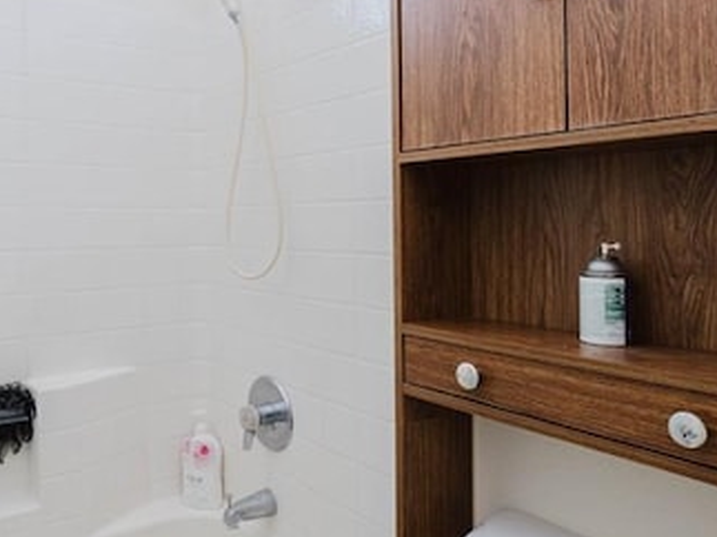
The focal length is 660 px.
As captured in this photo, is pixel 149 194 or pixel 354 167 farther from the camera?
pixel 149 194

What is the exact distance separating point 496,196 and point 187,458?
4.07 ft

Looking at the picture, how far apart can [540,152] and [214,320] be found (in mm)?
1262

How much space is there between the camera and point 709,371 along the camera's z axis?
83cm

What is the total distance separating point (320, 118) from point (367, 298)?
0.44 m

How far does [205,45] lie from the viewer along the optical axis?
6.37 feet

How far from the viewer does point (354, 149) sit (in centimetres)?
145

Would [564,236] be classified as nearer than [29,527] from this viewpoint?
Yes

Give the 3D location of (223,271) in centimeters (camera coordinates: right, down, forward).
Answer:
(-41, 1, 192)

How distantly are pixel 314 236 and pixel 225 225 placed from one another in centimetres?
44

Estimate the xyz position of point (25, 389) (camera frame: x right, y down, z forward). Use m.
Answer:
(-0.88, 0.32, 1.64)

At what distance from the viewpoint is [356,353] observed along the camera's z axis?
1468 mm

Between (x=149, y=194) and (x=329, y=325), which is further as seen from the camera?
(x=149, y=194)

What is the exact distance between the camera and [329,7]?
150 cm

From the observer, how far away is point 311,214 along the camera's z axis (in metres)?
1.57

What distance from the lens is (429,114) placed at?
1.03m

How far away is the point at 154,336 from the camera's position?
1.90m

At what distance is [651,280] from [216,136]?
130cm

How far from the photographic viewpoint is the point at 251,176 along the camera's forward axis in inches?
70.0

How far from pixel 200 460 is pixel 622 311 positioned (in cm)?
132

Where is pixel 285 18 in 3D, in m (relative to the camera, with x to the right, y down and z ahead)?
(-0.19, -0.63, 1.63)

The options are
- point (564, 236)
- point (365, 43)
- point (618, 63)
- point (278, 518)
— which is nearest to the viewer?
point (618, 63)

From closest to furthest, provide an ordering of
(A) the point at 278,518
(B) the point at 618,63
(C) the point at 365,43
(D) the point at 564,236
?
1. (B) the point at 618,63
2. (D) the point at 564,236
3. (C) the point at 365,43
4. (A) the point at 278,518
